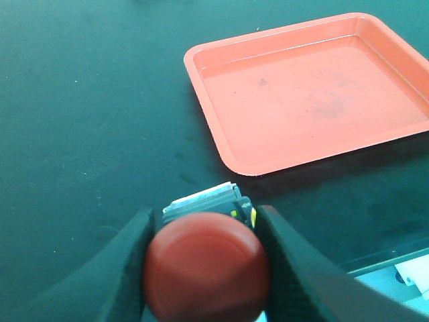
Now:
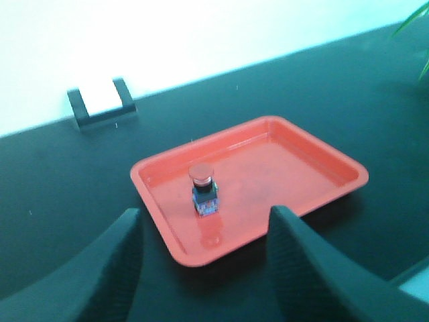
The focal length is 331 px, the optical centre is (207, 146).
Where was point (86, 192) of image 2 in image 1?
[134, 70]
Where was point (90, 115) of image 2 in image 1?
out of view
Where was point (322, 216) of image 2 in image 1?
[399, 147]
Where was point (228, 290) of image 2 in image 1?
[276, 205]
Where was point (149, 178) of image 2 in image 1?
[204, 67]
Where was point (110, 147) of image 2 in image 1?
[163, 22]
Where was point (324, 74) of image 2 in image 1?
out of view
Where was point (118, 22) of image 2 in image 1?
out of view
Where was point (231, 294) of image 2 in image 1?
[279, 210]
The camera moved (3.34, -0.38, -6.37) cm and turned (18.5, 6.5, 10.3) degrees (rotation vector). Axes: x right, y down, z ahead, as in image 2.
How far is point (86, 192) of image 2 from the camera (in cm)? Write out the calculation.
Same point in image 1: (134, 70)
Lens distortion: small
Corrected for the turn = (134, 70) rotated by (-18.5, -6.5, -10.3) degrees = (92, 195)
Parallax in x = 92 - 86 = 6 px, too small to triangulate
Estimated depth ≈ 60.4 cm
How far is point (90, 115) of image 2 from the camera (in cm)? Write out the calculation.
Same point in image 1: out of view, so can't triangulate
Estimated depth ≈ 81.7 cm
